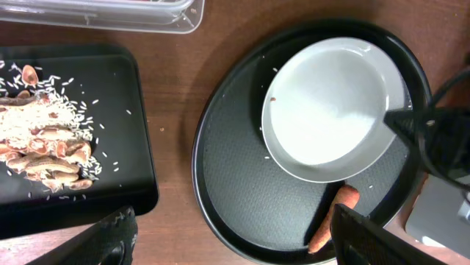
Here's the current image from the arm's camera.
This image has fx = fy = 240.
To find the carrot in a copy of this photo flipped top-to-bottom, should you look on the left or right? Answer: right
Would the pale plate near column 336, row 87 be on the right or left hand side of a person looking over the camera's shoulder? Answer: right
